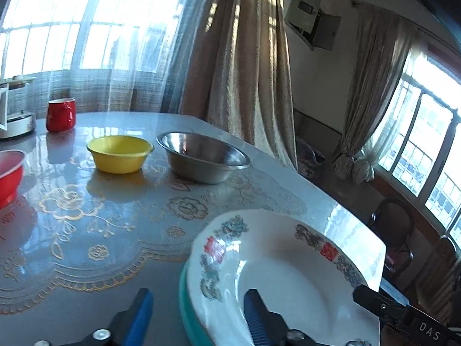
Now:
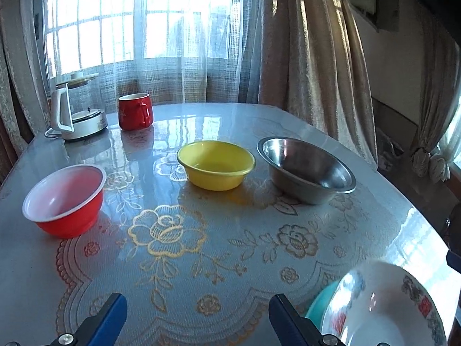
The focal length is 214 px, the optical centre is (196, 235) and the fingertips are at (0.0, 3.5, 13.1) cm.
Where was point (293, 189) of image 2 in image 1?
[188, 170]
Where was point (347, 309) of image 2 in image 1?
[226, 244]
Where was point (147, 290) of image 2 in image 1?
[48, 244]
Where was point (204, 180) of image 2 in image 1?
[106, 163]
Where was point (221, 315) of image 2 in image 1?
[108, 260]
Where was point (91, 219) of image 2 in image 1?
[11, 193]
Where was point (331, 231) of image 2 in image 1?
[223, 203]
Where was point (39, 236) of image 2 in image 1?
out of view
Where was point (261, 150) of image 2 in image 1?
[161, 141]
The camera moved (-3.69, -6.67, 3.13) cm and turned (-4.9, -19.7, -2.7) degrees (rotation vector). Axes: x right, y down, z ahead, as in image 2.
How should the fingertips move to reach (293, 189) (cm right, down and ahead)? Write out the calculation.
Same point in image 1: (188, 170)
Lens distortion: significant, but it mostly cancels in the depth
Without the rotation = (188, 170) rotated by (4.9, 19.7, 2.7) degrees = (269, 147)
Shift in y = 147 - 189 = -42 px
Pixels from centre = 147 - 235 = -88 px
Depth = (focal length * move down - pixels from centre * move ahead) / shift = (214 * (-6.67) - (-88) * 3.13) / (-42) = (-1427.38 - (-275.44)) / (-42) = -1151.94 / (-42) = 27.4 cm
Right of the camera: about 13.6 cm
Down from the camera: about -6.6 cm
Offset = (right, down, depth) - fingertips = (13.6, -6.6, 27.4) - (0.0, 3.5, 13.1) = (13.6, -10.1, 14.3) cm
Between the fingers? no
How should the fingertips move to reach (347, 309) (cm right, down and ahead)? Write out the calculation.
Same point in image 1: (226, 244)
Lens distortion: too large to triangulate
Depth: about 13.7 cm
Right of the camera: about 12.5 cm
Down from the camera: about 6.1 cm
Offset = (right, down, depth) - fingertips = (12.5, 6.1, 13.7) - (0.0, 3.5, 13.1) = (12.5, 2.6, 0.6) cm
Between the fingers? no
